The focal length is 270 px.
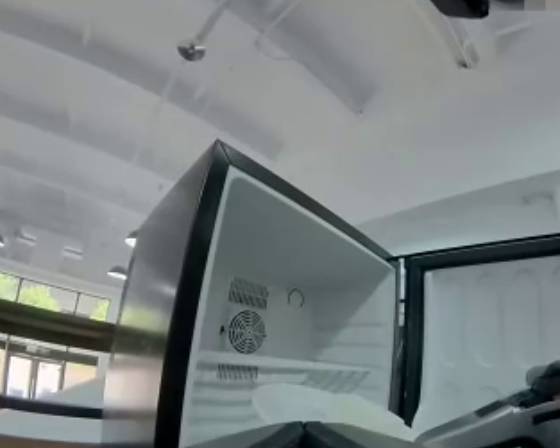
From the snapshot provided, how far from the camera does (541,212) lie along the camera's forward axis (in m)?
2.192

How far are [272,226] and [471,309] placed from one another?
349 mm

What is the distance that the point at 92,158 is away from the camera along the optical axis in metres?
4.331

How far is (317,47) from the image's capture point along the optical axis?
2924 millimetres

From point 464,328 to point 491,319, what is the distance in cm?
4.6

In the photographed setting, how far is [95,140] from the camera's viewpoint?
4.057 m

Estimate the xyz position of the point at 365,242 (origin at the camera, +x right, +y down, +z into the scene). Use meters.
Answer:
(0.147, 0.029, 0.452)

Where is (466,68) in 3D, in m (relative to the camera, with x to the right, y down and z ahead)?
(1.996, -1.859, 2.589)

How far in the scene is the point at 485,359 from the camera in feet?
1.026

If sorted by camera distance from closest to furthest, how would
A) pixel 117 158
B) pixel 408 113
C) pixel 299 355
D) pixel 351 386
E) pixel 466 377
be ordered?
1. pixel 466 377
2. pixel 351 386
3. pixel 299 355
4. pixel 408 113
5. pixel 117 158

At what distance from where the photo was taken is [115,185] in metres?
4.891

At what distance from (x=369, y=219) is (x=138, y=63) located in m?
3.373

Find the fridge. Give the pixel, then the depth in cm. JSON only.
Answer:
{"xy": [267, 319], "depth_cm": 51.9}

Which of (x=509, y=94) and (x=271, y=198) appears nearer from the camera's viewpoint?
(x=271, y=198)

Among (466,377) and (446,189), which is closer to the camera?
(466,377)

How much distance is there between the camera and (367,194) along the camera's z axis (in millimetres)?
3105

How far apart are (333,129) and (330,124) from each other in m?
0.092

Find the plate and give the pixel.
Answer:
(326, 405)

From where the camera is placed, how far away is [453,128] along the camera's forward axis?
255.9 cm
